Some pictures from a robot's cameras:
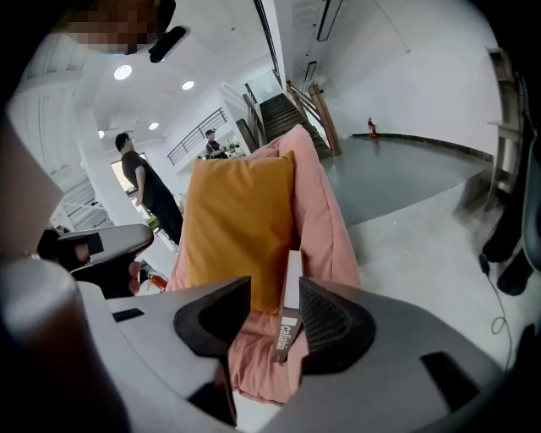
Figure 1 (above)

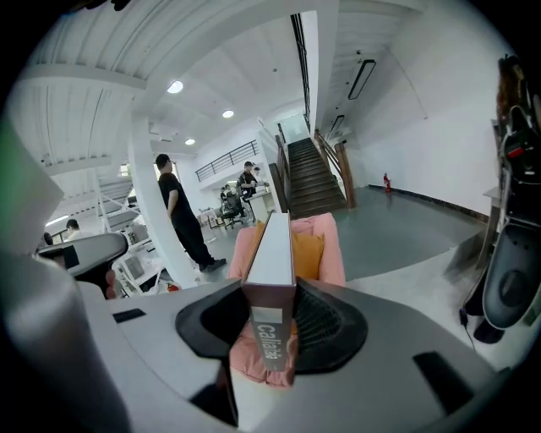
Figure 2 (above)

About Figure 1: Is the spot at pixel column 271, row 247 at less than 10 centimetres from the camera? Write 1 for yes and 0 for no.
0

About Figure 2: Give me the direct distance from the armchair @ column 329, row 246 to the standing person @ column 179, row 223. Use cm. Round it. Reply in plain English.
The estimated distance from the standing person @ column 179, row 223 to the armchair @ column 329, row 246 is 159 centimetres.

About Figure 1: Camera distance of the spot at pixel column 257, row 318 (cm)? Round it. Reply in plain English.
The distance from the camera to the spot at pixel column 257, row 318 is 36 centimetres.

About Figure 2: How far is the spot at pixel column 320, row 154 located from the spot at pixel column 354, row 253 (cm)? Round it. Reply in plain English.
Going straight from the spot at pixel column 320, row 154 to the spot at pixel column 354, row 253 covers 387 centimetres.

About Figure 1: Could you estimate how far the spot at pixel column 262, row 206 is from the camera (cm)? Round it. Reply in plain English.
The spot at pixel column 262, row 206 is at a depth of 32 centimetres.

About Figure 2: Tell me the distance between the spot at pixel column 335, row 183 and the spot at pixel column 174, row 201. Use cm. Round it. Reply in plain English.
Taking depth into account, the spot at pixel column 335, row 183 and the spot at pixel column 174, row 201 are 322 centimetres apart.

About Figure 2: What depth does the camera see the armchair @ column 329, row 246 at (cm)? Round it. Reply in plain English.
Relative to the camera, the armchair @ column 329, row 246 sits at a depth of 55 centimetres.

